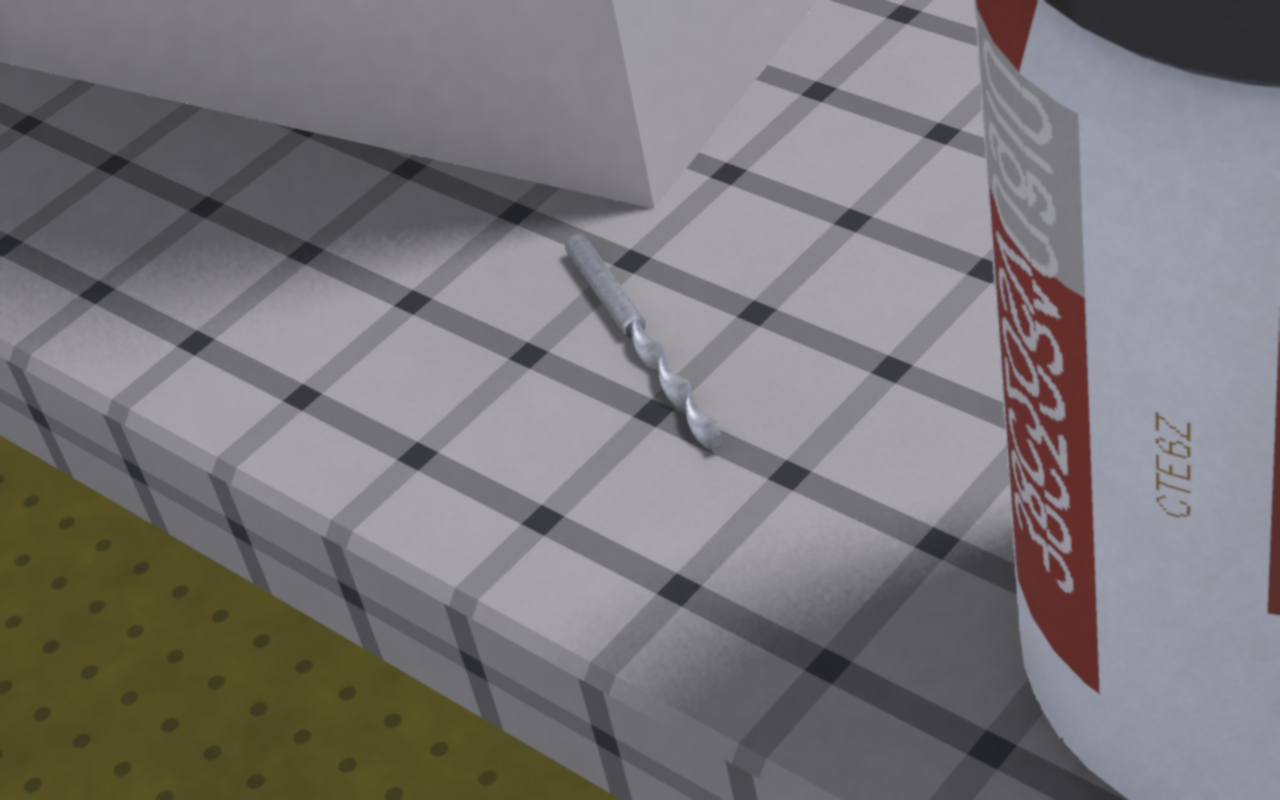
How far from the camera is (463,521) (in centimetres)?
33.0

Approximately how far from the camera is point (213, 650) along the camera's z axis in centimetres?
155.6

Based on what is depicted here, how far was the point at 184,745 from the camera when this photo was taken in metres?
1.498

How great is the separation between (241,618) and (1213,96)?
56.11 inches

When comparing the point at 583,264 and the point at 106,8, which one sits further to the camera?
the point at 106,8

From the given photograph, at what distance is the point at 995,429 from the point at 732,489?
0.127 feet

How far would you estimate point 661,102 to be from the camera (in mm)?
369

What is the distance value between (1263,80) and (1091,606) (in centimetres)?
7.7

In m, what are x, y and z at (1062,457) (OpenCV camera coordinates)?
(0.045, 0.006, 0.240)

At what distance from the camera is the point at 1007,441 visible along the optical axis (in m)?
0.262

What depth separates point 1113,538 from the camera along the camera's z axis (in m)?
0.240

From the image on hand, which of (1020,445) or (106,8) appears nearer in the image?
(1020,445)

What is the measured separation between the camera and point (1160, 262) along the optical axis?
0.685 feet

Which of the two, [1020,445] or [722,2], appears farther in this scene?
[722,2]

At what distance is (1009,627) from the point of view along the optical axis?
0.299 metres

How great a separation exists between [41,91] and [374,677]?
3.648 feet

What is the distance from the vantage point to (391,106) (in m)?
0.391

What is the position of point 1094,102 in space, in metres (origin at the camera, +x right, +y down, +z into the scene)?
(0.041, -0.027, 0.204)

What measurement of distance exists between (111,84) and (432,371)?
113 millimetres

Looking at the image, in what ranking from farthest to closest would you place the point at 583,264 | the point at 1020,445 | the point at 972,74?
the point at 972,74 → the point at 583,264 → the point at 1020,445

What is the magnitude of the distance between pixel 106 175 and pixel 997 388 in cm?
17.1

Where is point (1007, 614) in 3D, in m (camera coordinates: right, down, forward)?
(0.049, 0.028, 0.301)

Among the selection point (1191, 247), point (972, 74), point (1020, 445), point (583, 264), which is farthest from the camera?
point (972, 74)
